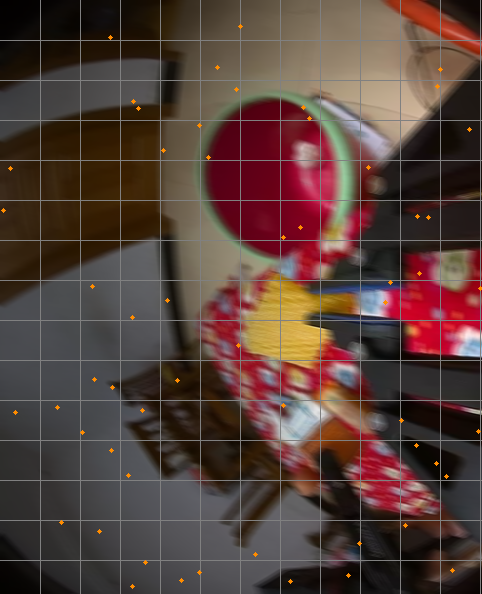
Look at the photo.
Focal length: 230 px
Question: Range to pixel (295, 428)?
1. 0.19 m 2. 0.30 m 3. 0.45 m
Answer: 2

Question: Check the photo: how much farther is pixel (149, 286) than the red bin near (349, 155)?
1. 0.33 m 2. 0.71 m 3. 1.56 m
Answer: 3

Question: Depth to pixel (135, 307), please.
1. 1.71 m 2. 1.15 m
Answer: 1

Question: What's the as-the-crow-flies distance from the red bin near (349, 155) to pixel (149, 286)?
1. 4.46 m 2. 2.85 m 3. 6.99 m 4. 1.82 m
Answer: 4

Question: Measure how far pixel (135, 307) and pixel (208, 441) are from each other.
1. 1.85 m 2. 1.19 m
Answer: 2

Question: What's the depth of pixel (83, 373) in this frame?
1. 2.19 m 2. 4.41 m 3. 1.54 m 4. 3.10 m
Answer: 3

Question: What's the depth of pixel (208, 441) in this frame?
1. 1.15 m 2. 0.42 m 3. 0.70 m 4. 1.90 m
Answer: 1

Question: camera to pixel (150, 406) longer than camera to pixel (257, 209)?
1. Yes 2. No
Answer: 1

